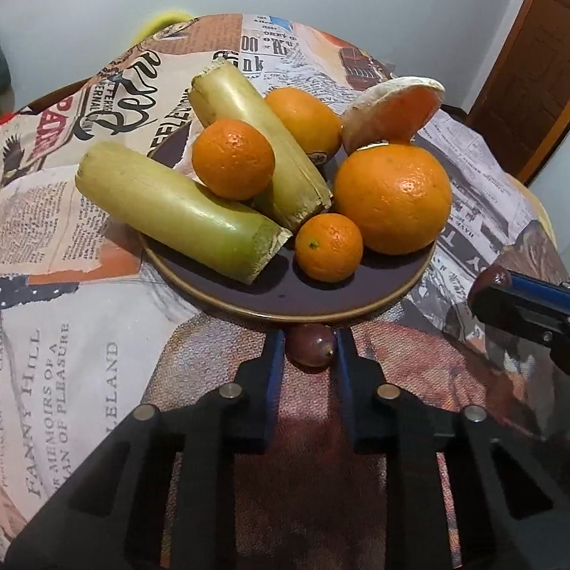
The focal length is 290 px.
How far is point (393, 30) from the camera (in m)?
1.209
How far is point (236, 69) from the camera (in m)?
0.134
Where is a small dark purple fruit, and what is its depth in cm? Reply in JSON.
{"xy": [312, 349], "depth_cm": 11.2}
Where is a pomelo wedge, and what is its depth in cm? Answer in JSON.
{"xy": [393, 109], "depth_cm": 12.8}
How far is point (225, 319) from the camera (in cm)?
12.8
